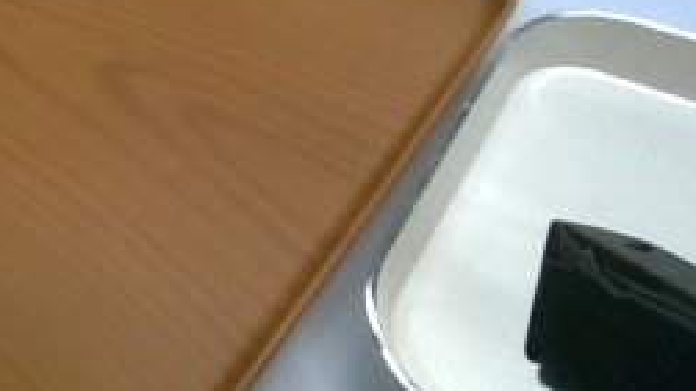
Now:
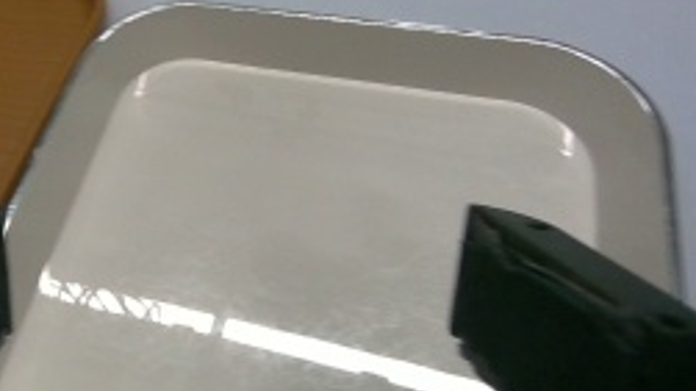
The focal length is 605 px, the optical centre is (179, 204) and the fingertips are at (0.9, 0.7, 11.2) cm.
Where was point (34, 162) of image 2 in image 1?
[457, 125]
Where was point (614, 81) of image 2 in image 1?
out of view
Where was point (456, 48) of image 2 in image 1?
out of view
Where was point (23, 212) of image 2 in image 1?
[447, 155]
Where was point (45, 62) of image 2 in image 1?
[441, 40]
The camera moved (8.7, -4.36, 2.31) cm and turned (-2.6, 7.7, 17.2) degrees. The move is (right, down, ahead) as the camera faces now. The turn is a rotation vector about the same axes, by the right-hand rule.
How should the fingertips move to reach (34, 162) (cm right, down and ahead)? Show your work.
Match in image 1: (457, 125)
Lens distortion: small
Without the rotation = (457, 125) rotated by (2.6, -7.7, -17.2) degrees = (329, 37)
Parallax in x = 329 − 34 = 295 px
Pixels from centre = 329 − 179 = 150 px
Depth = (focal length × move right − pixels from centre × move ahead) / parallax = (605 × 8.7 − 150 × 2.31) / 295 = (5263.5 − 346.5) / 295 = 4917 / 295 = 16.7 cm
Right of the camera = (x − centre x) × depth / focal length = (34 − 179) × 16.7 / 605 = -4.0 cm
Down from the camera = (y − centre y) × depth / focal length = (162 − 204) × 16.7 / 605 = -1.2 cm
From the fingertips = (right, down, depth) − fingertips = (-4.0, -1.2, 16.7) − (0.9, 0.7, 11.2) = (-4.9, -1.9, 5.5) cm
Would the fingertips close on that exact spot? no
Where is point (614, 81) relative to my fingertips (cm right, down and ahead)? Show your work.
Match in image 1: out of view, so can't triangulate
Depth ≈ 15.4 cm
Right of the camera = (x − centre x) × depth / focal length = (614 − 179) × 15.4 / 605 = 11.1 cm
Down from the camera = (y − centre y) × depth / focal length = (81 − 204) × 15.4 / 605 = -3.1 cm
From the fingertips = (right, down, depth) − fingertips = (11.1, -3.1, 15.4) − (0.9, 0.7, 11.2) = (10.2, -3.8, 4.2) cm
Would the fingertips close on that exact spot? no
